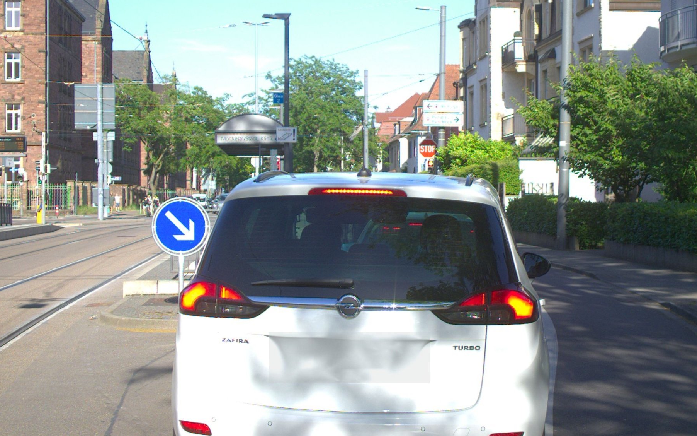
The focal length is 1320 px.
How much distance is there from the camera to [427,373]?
5786 mm

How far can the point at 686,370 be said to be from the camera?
12129 mm

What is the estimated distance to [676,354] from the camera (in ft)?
43.7

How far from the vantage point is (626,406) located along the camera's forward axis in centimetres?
1012

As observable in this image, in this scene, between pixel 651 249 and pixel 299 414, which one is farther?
pixel 651 249

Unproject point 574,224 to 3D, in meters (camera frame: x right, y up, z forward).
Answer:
(5.89, -0.16, 34.57)

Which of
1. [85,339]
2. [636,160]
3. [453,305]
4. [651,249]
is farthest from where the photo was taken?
[636,160]

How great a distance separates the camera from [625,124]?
30372mm

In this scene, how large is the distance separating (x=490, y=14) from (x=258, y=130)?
4160cm

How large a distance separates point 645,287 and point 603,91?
13.0 meters

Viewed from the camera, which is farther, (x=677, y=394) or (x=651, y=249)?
(x=651, y=249)

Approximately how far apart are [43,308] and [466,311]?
1261 centimetres

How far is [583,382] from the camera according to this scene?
1126 cm

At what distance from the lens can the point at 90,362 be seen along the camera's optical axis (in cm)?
1191

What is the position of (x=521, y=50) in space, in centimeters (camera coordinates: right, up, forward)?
(850, 814, 6508)

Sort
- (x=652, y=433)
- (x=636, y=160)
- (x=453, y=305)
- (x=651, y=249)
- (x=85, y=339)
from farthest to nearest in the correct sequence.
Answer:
(x=636, y=160)
(x=651, y=249)
(x=85, y=339)
(x=652, y=433)
(x=453, y=305)

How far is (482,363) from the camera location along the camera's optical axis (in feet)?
19.1

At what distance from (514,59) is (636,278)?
43472 mm

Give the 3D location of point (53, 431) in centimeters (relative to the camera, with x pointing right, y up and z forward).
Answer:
(-190, -136, 853)

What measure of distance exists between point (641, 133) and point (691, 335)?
1598 cm

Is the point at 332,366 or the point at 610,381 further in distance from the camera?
the point at 610,381

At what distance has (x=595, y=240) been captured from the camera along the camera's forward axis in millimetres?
34153

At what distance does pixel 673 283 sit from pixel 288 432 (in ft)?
60.3
